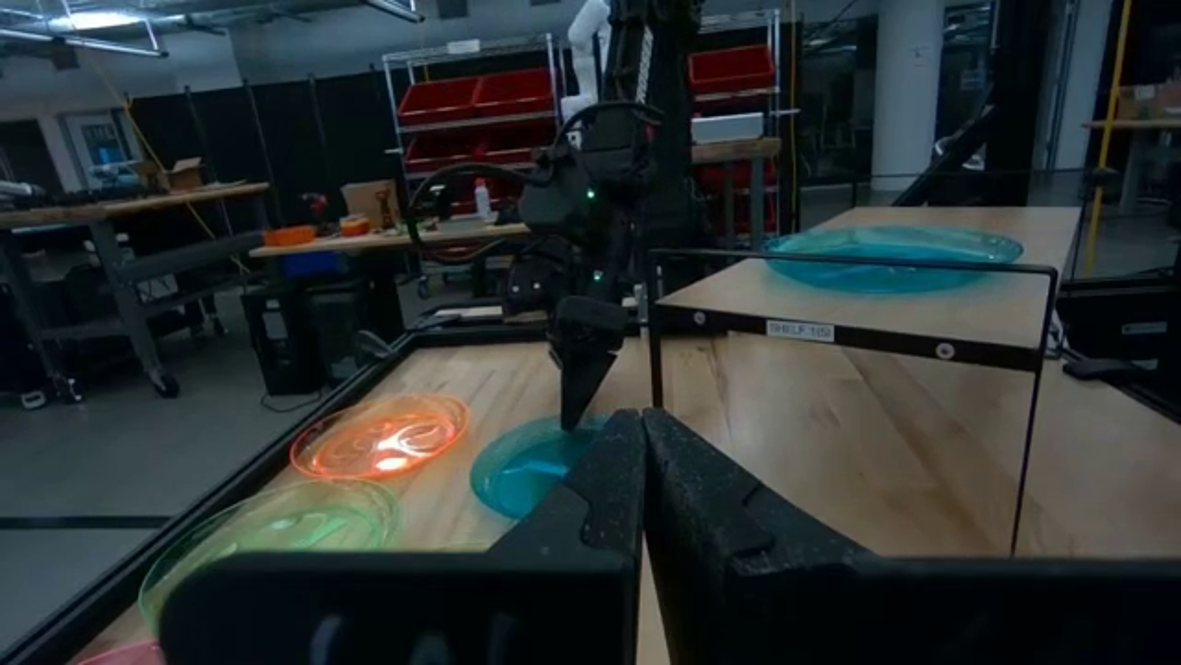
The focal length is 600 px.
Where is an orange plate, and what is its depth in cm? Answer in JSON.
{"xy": [388, 435], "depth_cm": 55.9}
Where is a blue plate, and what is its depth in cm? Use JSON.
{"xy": [936, 242], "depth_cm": 37.7}
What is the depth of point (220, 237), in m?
3.624
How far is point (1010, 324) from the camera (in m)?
0.275
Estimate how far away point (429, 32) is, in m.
4.306
